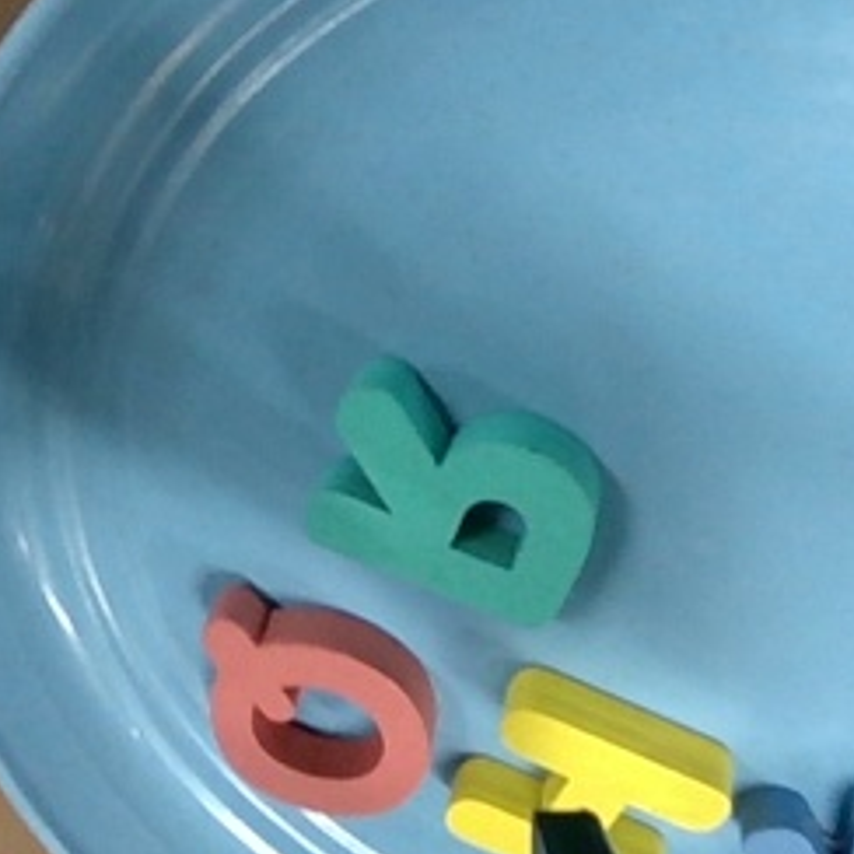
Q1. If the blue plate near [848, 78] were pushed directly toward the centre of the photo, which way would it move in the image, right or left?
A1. left

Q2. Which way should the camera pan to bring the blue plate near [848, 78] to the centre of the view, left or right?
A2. right

